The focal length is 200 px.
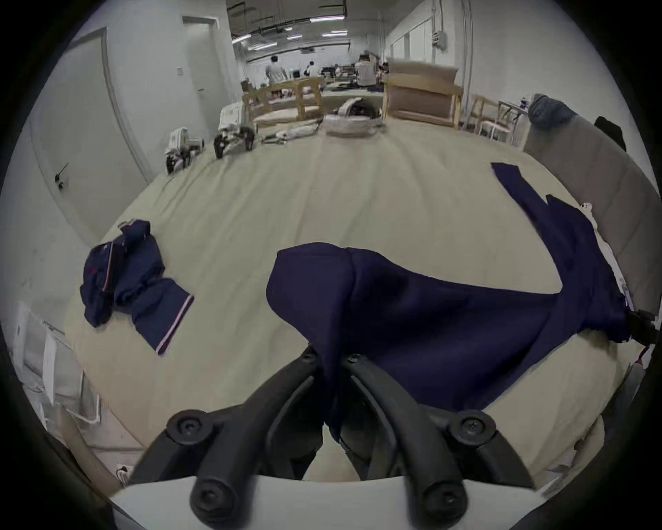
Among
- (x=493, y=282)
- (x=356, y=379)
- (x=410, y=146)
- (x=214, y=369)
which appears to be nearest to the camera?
(x=356, y=379)

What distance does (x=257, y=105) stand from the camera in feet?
4.558

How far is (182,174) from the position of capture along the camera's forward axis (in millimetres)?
574

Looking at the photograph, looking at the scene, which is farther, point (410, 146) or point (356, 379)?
point (410, 146)

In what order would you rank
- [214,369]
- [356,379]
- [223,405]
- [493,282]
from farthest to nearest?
[493,282] > [214,369] > [223,405] > [356,379]

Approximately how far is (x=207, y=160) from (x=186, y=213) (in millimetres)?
395

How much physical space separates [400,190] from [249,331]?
0.318 m

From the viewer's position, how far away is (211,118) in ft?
6.081

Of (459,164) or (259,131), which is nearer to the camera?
(459,164)

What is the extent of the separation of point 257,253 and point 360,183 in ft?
0.731

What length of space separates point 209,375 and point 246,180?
40.2cm

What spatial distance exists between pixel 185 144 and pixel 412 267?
102.2cm

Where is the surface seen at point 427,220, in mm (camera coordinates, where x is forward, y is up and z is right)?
(268, 69, 145)

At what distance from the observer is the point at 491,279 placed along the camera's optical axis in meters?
0.199

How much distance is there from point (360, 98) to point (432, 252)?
678mm

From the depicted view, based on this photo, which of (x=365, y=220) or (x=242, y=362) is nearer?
(x=242, y=362)

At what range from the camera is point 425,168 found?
14.54 inches

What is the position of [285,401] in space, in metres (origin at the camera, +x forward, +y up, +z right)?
(0.065, -0.054, -0.018)

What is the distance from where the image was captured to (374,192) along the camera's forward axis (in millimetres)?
317

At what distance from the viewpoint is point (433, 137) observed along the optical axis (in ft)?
1.732

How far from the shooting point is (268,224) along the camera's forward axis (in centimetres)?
29.2

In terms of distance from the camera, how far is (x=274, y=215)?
305mm

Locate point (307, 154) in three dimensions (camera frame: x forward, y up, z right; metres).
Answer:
(0.456, 0.291, -0.062)
